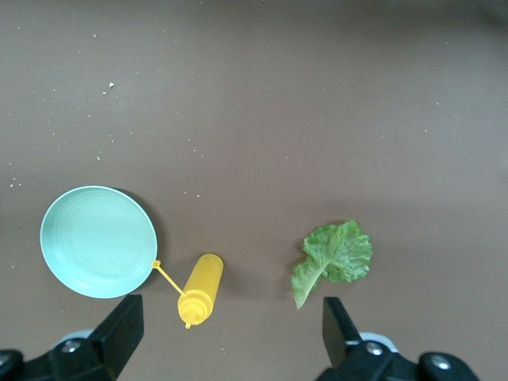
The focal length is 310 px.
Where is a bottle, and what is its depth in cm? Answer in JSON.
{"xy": [196, 301], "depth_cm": 39.5}
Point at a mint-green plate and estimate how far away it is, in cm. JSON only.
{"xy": [98, 236], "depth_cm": 53.2}
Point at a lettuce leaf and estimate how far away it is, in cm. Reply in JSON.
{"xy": [337, 249], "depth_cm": 52.1}
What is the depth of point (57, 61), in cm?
48.9
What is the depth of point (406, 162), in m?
0.510
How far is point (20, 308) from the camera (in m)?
0.563
